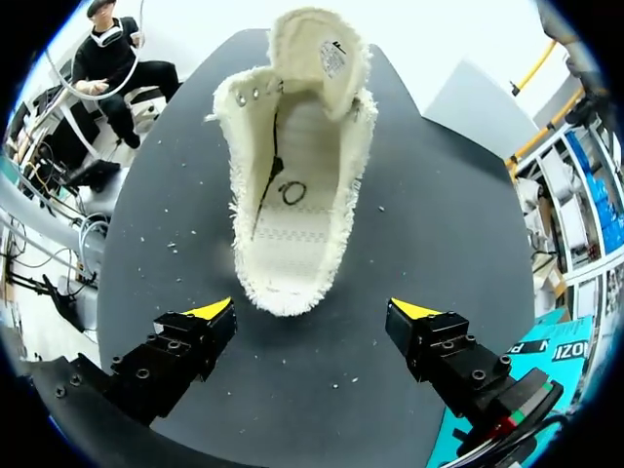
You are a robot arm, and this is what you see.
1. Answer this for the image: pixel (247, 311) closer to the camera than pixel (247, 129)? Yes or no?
No
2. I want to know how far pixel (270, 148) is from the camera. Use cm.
16.9
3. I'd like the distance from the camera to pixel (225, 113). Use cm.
9.5
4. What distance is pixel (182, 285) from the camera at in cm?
14.3
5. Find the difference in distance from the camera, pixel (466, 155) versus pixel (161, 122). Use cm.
7.3
